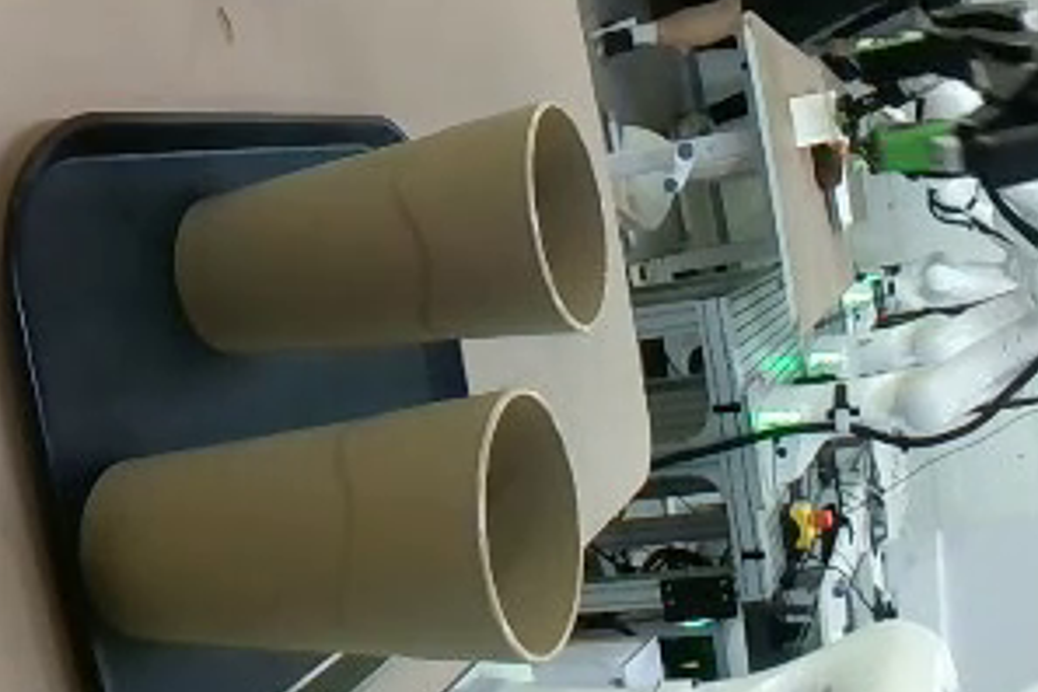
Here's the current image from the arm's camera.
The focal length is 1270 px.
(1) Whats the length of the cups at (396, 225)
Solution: 17.2 cm.
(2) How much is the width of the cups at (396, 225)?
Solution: 7.2 cm.
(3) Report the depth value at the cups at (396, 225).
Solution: 44.5 cm.
